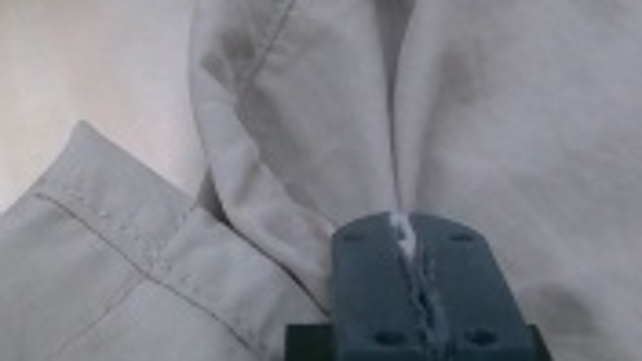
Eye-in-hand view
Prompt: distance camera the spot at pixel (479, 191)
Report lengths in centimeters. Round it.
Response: About 11 centimeters.

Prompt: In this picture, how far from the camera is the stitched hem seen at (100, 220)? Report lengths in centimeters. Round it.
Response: About 13 centimeters.

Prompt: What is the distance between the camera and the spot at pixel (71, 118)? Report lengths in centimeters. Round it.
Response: About 15 centimeters.

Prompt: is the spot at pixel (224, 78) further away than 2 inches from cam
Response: Yes.

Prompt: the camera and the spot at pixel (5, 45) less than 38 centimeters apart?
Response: Yes.

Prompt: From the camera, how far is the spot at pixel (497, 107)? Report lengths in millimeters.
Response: About 126 millimeters.

